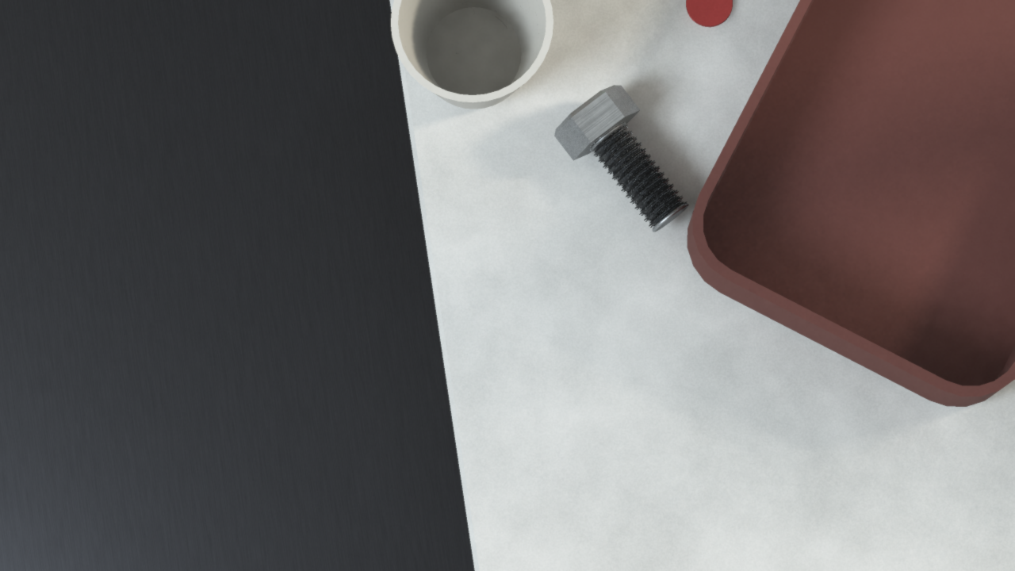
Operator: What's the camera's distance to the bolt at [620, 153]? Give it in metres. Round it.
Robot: I'd say 1.6m.
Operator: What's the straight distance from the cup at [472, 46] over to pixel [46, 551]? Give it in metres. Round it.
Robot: Roughly 0.9m.
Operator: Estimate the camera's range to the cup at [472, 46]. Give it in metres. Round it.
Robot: It's about 1.7m away.
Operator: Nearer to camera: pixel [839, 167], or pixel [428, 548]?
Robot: pixel [839, 167]
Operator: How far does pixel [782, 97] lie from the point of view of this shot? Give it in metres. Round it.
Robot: Close to 1.7m.
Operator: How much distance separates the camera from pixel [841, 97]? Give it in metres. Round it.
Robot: It's 1.7m away.
